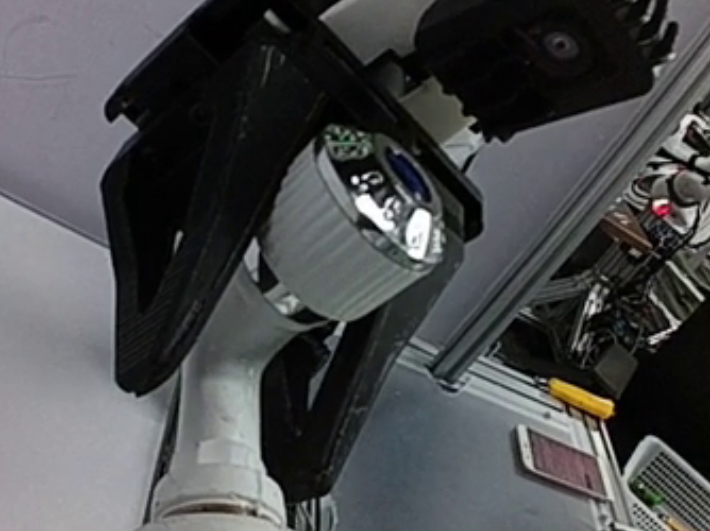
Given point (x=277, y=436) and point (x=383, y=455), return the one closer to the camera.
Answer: That's point (x=277, y=436).
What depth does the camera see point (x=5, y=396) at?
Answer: It's 53.7 cm away.
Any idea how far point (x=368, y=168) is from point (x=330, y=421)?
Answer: roughly 5.5 cm
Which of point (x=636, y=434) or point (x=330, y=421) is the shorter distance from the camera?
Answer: Point (x=330, y=421) is nearer the lens.
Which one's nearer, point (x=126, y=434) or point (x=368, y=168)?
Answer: Point (x=368, y=168) is closer to the camera.
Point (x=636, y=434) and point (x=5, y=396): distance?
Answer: Roughly 141.4 cm in a straight line.
